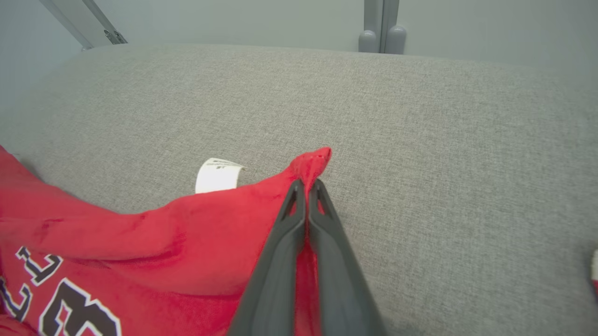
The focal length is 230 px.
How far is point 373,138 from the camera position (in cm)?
17.7

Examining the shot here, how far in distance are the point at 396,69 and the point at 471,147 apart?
0.109 metres

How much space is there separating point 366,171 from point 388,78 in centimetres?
11.3

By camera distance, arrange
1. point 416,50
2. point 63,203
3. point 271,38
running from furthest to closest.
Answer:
1. point 271,38
2. point 416,50
3. point 63,203

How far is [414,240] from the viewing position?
0.432ft

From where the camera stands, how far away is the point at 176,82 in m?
0.277

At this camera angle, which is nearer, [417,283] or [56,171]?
[417,283]

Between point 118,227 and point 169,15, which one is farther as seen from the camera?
point 169,15

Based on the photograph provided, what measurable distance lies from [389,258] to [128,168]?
0.226 meters

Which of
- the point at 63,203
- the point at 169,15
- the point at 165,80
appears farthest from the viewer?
the point at 169,15

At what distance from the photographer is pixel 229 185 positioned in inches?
4.98

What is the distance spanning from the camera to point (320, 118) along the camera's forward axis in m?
0.199

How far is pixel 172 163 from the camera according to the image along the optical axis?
0.198 meters

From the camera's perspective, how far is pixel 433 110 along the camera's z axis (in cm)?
18.5

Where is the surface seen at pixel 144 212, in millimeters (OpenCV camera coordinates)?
(-120, 37, 175)

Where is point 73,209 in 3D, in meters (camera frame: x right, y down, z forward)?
(-0.190, 0.038, 0.184)

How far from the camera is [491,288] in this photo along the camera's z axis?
11.3 centimetres

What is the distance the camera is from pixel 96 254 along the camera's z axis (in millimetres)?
157

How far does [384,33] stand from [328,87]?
366 millimetres

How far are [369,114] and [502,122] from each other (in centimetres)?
9.7

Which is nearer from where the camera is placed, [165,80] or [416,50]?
[165,80]

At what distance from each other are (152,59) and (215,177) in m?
0.317

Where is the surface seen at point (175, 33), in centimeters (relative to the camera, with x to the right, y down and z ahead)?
(-39.6, -41.7, 71.9)
